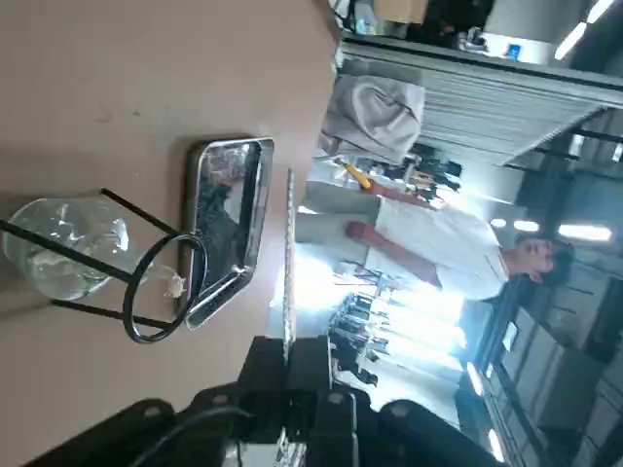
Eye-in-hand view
how far away is the person located at column 438, row 243 from the camera in this shot
Reply in plain English.
161.0 centimetres.

Next: the point at column 180, row 328 or the point at column 187, row 119, which is closer to the camera? Reply in plain English.
The point at column 187, row 119.

How far from the camera would you say the point at column 236, row 47 is? Reply in plain English.
About 46.3 centimetres.

How far is the point at column 29, row 283 from where the picture was taken? Reply in plain English.
The camera is 29.6 centimetres from the point at column 29, row 283.

Which of the point at column 142, row 75 and the point at column 534, row 182 is at the front, depth-wise? Reply in plain English.
I'd say the point at column 142, row 75.

Camera distance of the point at column 137, row 367? Reply in plain English.
The point at column 137, row 367 sits about 46.4 centimetres away.

